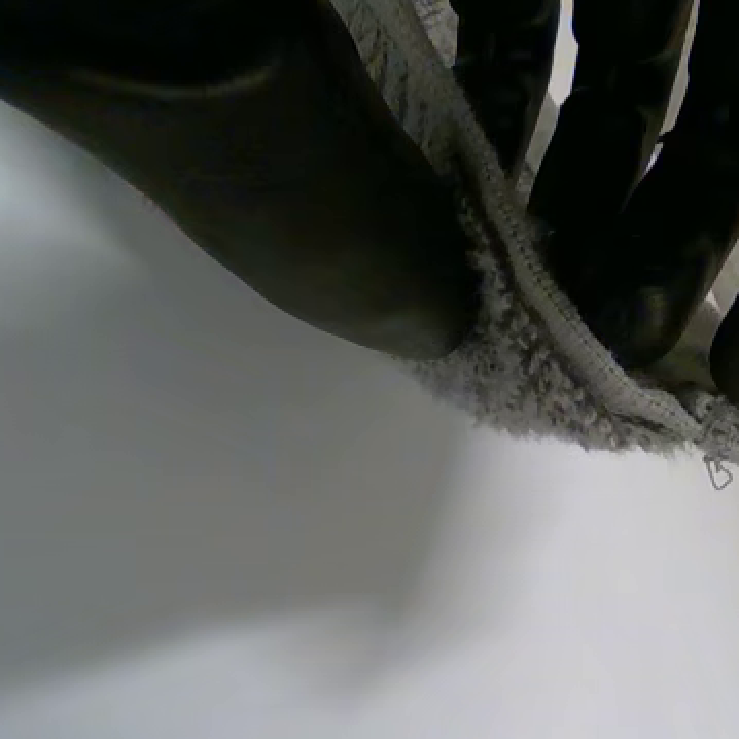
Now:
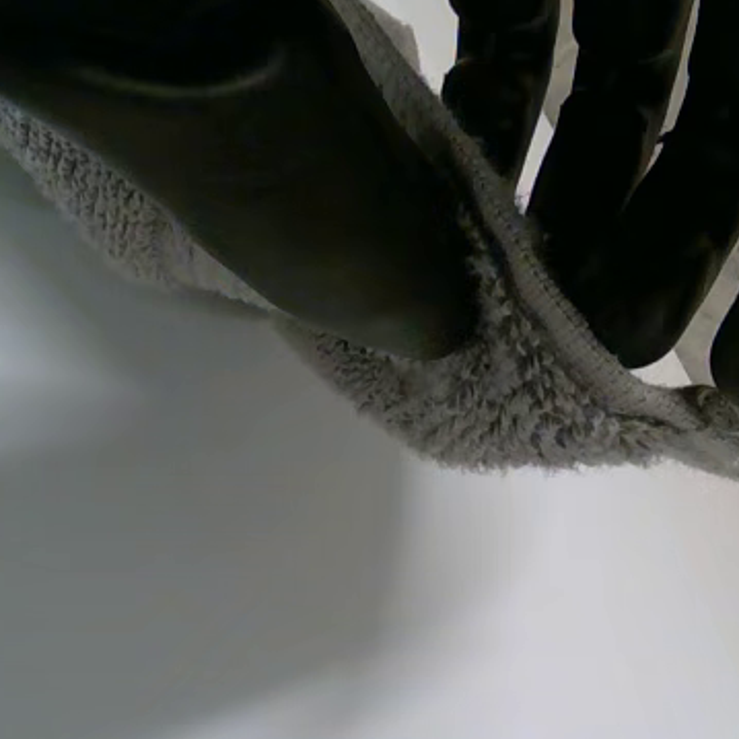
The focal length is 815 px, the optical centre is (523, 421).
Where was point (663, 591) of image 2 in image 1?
[725, 619]
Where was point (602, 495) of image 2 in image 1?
[671, 507]
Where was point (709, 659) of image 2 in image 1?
out of view
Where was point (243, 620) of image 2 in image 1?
[307, 590]
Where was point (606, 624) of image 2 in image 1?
[670, 646]
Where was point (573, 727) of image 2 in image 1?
out of view
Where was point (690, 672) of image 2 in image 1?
out of view
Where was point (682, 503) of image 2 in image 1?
out of view
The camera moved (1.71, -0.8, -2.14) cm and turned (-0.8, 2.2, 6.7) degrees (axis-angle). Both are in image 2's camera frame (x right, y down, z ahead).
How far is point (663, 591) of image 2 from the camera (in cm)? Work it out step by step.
In image 1: (725, 619)
Lens distortion: small
Corrected for the turn = (725, 619) rotated by (0.8, -2.2, -6.7) degrees = (712, 582)
Shift in x = 712 − 663 = 49 px
Pixels from centre = 712 − 523 = 189 px
Depth = (focal length × move right − pixels from centre × move ahead) / shift = (815 × 1.71 − 189 × (-2.14)) / 49 = (1393.65 − (-404.46)) / 49 = 1798.11 / 49 = 36.7 cm
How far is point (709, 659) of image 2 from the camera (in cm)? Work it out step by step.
In image 1: out of view, so can't triangulate
Depth ≈ 36.0 cm
